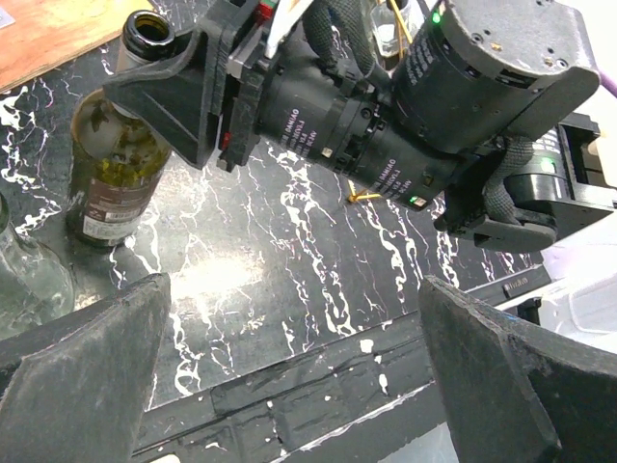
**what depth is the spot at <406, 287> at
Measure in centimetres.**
Its depth is about 64.0 cm.

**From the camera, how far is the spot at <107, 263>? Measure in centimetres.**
I'd say 44.8 cm.

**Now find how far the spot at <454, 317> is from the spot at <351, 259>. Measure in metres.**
Close to 0.489 m.

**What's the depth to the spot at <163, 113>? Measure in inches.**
It's 9.5 in away.

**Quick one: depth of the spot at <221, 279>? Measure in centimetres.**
Somewhere near 50.4 cm.

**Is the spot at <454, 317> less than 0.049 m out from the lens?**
nope

